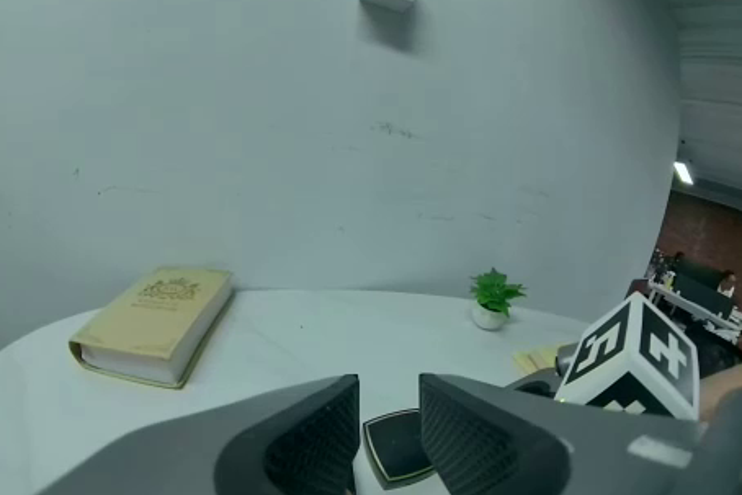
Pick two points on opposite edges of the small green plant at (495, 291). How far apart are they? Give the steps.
Real size ≈ 7.5 cm
Edges: (473, 278), (509, 300)
Apparent size = √((509 − 473)² + (300 − 278)²) = 42 px
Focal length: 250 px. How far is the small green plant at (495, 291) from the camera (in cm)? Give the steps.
Distance = focal length × real size / apparent size = 250 × 7.5 / 42 = 44.6 cm
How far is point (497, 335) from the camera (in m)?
0.41
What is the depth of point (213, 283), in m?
0.33
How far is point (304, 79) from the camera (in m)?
0.33
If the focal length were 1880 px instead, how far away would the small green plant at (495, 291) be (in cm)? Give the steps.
Distance = focal length × real size / apparent size = 1880 × 7.5 / 42 = 335.7 cm
